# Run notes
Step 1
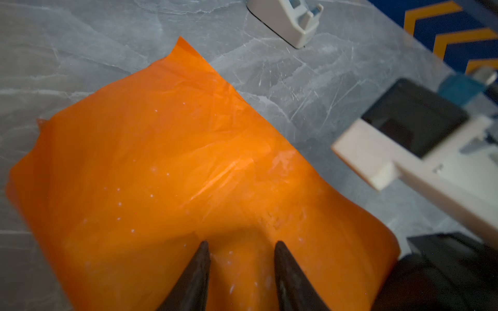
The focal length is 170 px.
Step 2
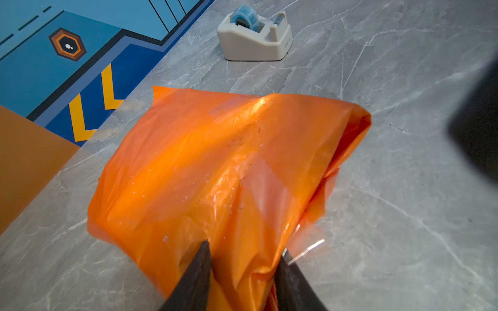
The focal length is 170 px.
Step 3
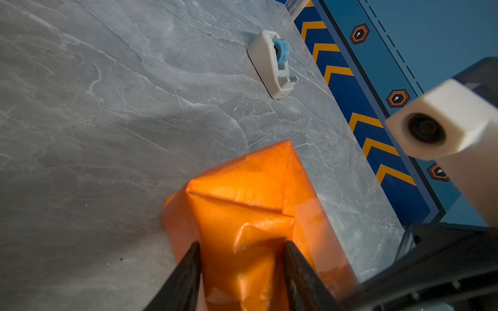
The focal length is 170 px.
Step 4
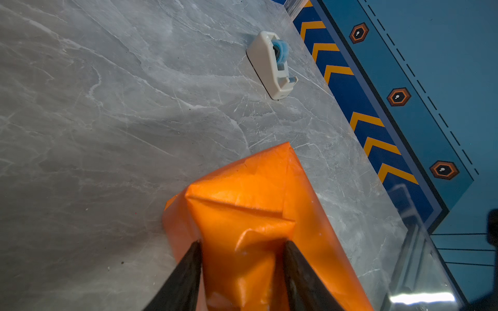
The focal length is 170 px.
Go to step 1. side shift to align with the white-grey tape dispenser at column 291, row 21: 77 millimeters to the right
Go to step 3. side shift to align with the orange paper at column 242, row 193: 1 millimeter to the right
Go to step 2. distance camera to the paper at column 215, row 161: 118 millimeters
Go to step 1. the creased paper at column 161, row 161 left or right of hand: left
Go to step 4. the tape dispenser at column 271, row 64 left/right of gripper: right
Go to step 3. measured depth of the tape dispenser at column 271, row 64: 331 millimeters
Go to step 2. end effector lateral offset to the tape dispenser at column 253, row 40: 20 millimeters to the right
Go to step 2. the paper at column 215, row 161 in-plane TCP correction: 17 millimeters to the left, 30 millimeters up
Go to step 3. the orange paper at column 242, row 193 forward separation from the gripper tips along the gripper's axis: 10 millimeters
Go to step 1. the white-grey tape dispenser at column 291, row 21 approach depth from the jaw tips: 255 millimeters
